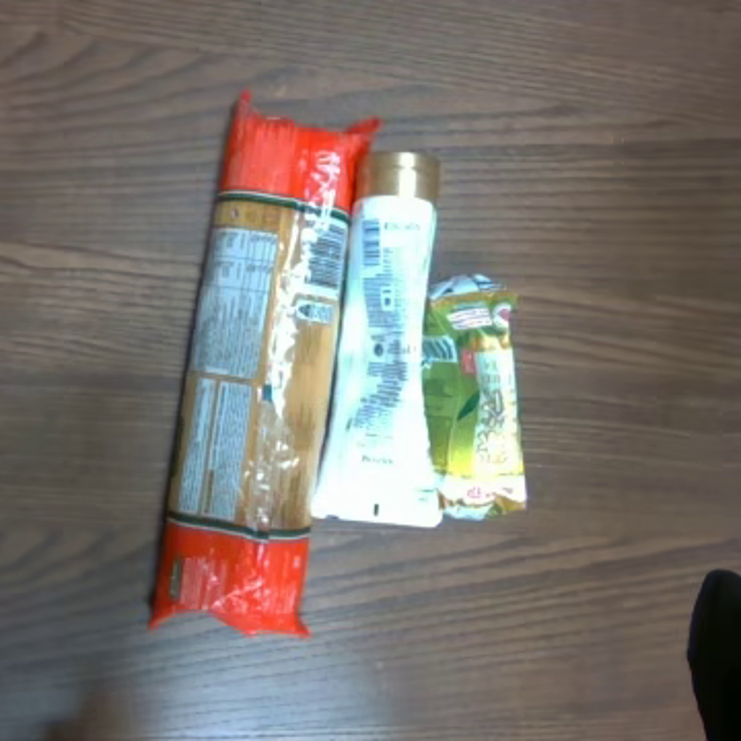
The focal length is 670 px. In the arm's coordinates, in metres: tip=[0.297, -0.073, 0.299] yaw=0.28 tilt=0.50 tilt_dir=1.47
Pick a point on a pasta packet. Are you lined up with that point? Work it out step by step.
Pasta packet: pixel (256, 394)
Spot straight below the gripper: (226, 439)
Gap right in the picture ≈ 0.015 m
Gap up in the picture ≈ 0.025 m
Picture right, in the arm's axes = (cos(yaw), sin(yaw)) = (cos(0.28), sin(0.28)) = (0.961, 0.276)
Picture up, in the arm's axes = (-sin(yaw), cos(yaw)) = (-0.276, 0.961)
Move = gap right × picture right + gap up × picture up = 0.015 × (0.961, 0.276) + 0.025 × (-0.276, 0.961) = (0.008, 0.028) m
New position = tip + move = (0.297, -0.073) + (0.008, 0.028) = (0.305, -0.045) m
Length of the move = √(0.008² + 0.028²) = 0.029 m
Lined up (within 0.02 m)? 0.029 ≥ 0.02, so no
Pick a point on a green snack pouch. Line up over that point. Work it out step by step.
Green snack pouch: pixel (472, 402)
Spot straight below the gripper: (226, 439)
Gap right in the picture ≈ 0.135 m
Gap up in the picture ≈ 0.021 m
Picture right, in the arm's axes = (cos(yaw), sin(yaw)) = (cos(0.28), sin(0.28)) = (0.961, 0.276)
Picture up, in the arm's axes = (-sin(yaw), cos(yaw)) = (-0.276, 0.961)
Move = gap right × picture right + gap up × picture up = 0.135 × (0.961, 0.276) + 0.021 × (-0.276, 0.961) = (0.124, 0.057) m
New position = tip + move = (0.297, -0.073) + (0.124, 0.057) = (0.421, -0.016) m
Length of the move = √(0.124² + 0.057²) = 0.136 m
Lined up already (within 0.02 m)? 0.136 ≥ 0.02, so no
